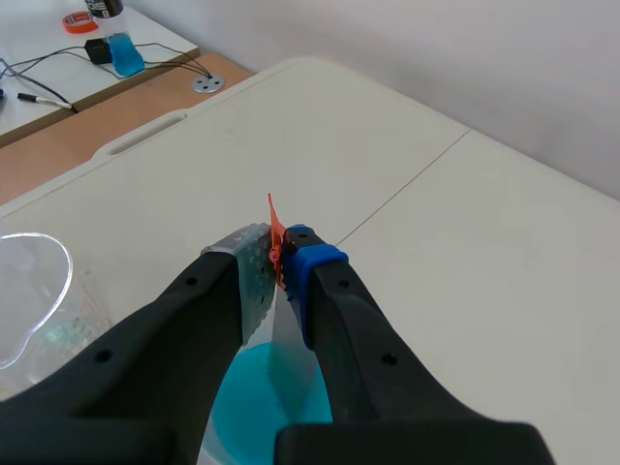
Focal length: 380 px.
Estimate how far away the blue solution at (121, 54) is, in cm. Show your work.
Physical size: about 5.7 cm
Edge pixels: (112, 59), (135, 48)
Size in pixels = sqrt((135 - 112)^2 + (59 - 48)^2) = 25 px
Depth = focal length * physical size / size in pixels = 380 * 5.7 / 25 = 86.6 cm
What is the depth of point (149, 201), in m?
0.376
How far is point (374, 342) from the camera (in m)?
0.070
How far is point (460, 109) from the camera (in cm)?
59.1
